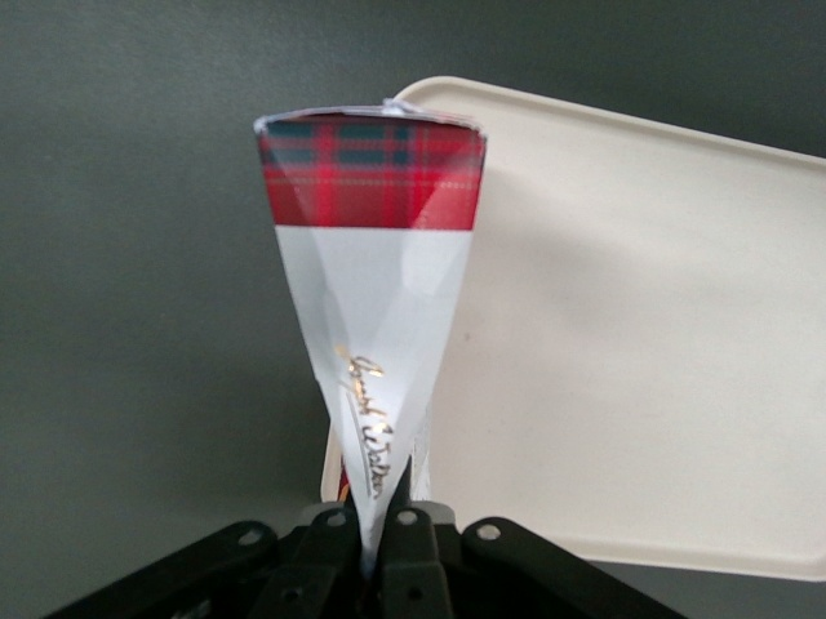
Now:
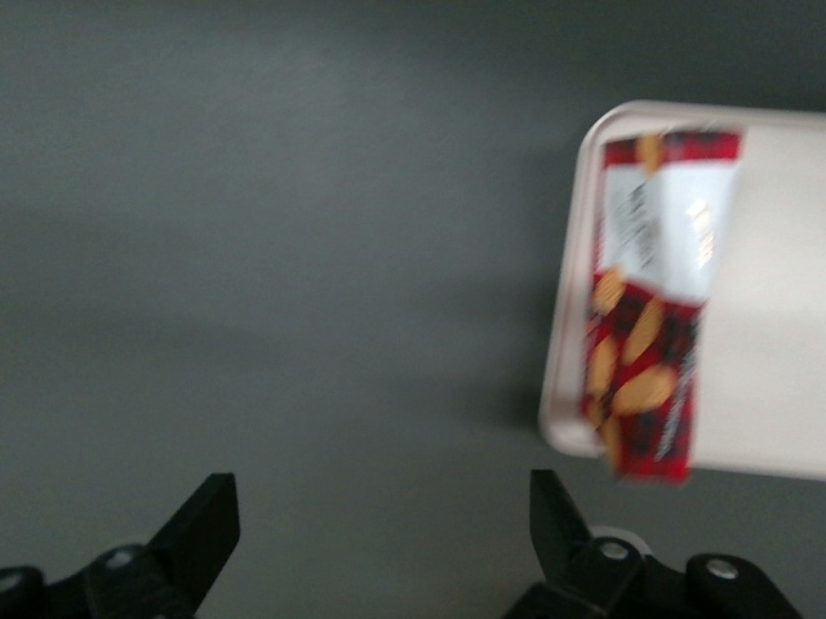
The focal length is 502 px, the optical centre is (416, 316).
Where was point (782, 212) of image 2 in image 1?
[637, 250]
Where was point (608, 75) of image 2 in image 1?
[418, 31]
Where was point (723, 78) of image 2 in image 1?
[574, 58]
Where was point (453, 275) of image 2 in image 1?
[195, 300]
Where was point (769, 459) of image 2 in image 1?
[601, 543]
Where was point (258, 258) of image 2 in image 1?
out of view
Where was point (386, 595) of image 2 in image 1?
out of view
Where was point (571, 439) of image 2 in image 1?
hidden
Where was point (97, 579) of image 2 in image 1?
on the gripper
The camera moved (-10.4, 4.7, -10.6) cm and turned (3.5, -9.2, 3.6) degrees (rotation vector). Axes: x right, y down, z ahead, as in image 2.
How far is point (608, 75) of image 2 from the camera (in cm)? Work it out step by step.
In image 1: (418, 31)
Lens distortion: small
Corrected for the turn = (418, 31) rotated by (-3.5, 9.2, -3.6) degrees = (481, 65)
Shift in x = 481 − 608 = -127 px
Pixels from centre = 481 − 416 = 65 px
Depth = (focal length × move right − pixels from centre × move ahead) ÷ shift = (502 × (-10.4) − 65 × (-10.6)) ÷ (-127) = (-5220.8 − (-689)) ÷ (-127) = -4531.8 ÷ (-127) = 35.7 cm
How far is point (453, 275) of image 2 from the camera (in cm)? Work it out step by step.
In image 1: (195, 300)
Lens distortion: small
Corrected for the turn = (195, 300) rotated by (-3.5, 9.2, -3.6) degrees = (286, 341)
Shift in x = 286 − 453 = -167 px
Pixels from centre = 286 − 416 = -130 px
Depth = (focal length × move right − pixels from centre × move ahead) ÷ shift = (502 × (-10.4) − (-130) × (-10.6)) ÷ (-167) = (-5220.8 − 1378) ÷ (-167) = -6598.8 ÷ (-167) = 39.5 cm
